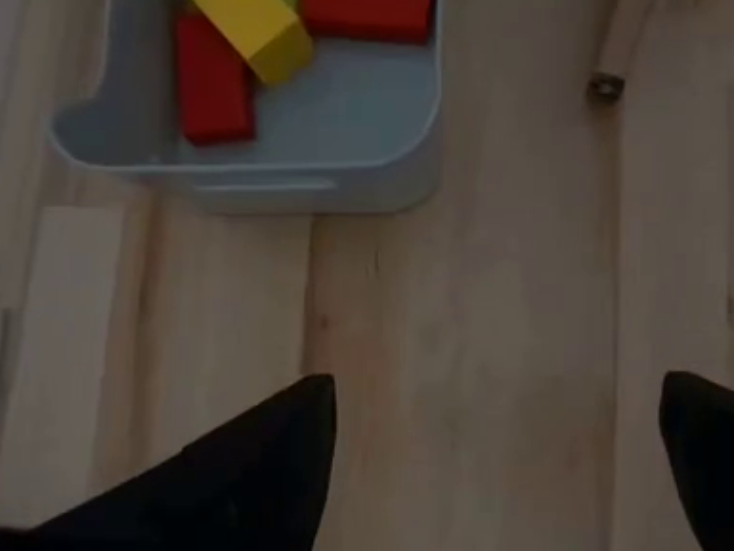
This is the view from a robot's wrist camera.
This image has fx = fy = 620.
hey, is the red bar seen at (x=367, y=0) to the right of the gripper right now?
no

If the goal is to close the gap to the red bar, should the gripper travel up or down in the image?
up

